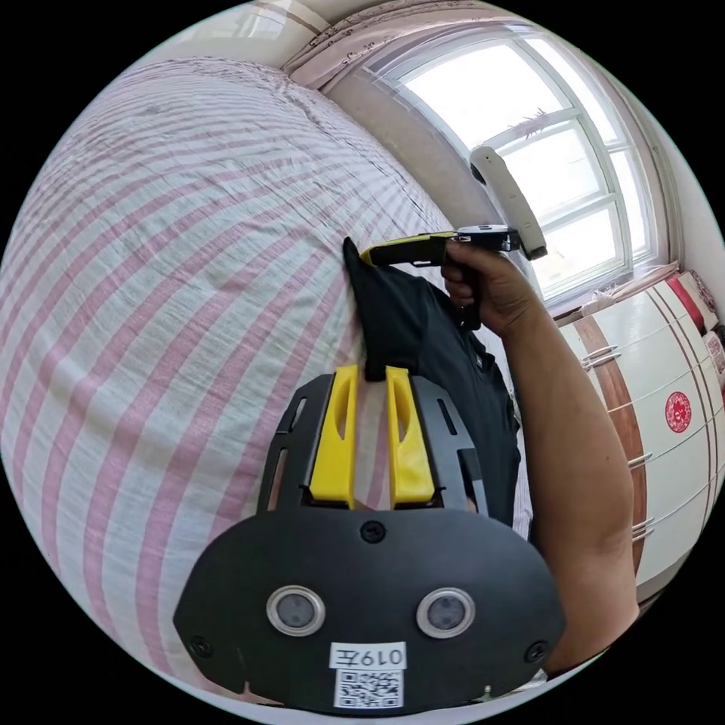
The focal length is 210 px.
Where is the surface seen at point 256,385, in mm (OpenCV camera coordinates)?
(-101, 16, 183)

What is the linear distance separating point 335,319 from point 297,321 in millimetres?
60

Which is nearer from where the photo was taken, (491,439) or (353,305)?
(353,305)

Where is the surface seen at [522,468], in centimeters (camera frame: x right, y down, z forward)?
(79.6, 50.6, 83.0)

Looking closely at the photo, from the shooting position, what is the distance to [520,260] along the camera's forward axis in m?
2.046

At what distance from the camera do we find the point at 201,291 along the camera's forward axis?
16.2 cm

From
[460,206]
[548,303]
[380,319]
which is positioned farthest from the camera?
[548,303]

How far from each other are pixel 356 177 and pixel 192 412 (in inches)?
30.28

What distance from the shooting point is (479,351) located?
69.9 centimetres

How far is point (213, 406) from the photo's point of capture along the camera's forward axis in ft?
0.491

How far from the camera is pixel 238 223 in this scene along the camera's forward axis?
20.4 centimetres

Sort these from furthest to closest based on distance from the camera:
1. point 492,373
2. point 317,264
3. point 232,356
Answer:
point 492,373
point 317,264
point 232,356

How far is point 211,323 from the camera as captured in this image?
6.46 inches

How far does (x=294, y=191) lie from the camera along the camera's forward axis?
0.987 feet

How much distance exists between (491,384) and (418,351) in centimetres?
53.3

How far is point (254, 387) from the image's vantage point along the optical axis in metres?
0.181

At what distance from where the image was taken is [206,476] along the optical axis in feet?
0.419

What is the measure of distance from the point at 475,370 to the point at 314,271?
1.854ft

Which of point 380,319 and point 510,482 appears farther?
point 510,482

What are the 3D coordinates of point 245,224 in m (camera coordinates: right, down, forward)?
(-0.156, -0.185, 0.212)

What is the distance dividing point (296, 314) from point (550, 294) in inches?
160.02

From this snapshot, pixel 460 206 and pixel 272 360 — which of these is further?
pixel 460 206

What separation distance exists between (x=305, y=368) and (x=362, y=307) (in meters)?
0.141
